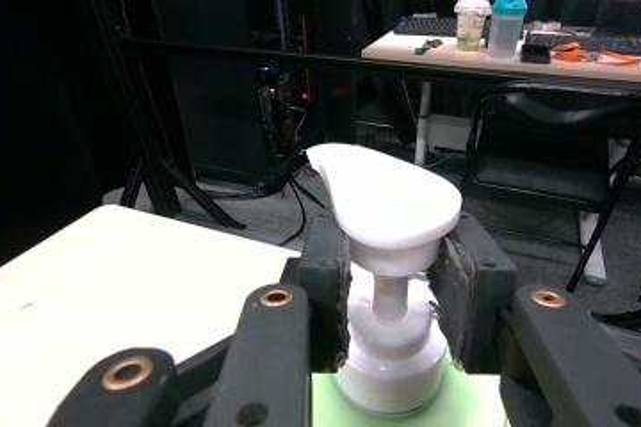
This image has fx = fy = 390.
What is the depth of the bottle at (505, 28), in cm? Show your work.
True size ≈ 7.5 cm
Edges: (492, 26), (520, 31)
Size in pixels = √((520 - 492)² + (31 - 26)²) = 28 px
Distance = focal length × true size / size in pixels = 390 × 7.5 / 28 = 104.5 cm
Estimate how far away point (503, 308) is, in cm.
7.7
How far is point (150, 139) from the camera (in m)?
1.50
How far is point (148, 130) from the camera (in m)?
1.48
